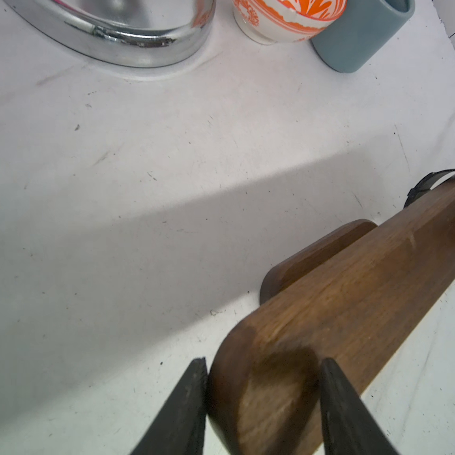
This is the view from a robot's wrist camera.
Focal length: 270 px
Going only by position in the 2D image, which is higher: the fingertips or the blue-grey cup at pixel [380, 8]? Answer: the blue-grey cup at pixel [380, 8]
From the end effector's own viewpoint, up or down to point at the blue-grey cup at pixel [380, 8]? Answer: up
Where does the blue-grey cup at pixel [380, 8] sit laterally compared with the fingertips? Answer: right by 104 millimetres
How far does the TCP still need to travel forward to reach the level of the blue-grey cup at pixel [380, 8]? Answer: approx. 216 millimetres
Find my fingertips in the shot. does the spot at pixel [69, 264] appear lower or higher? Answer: higher
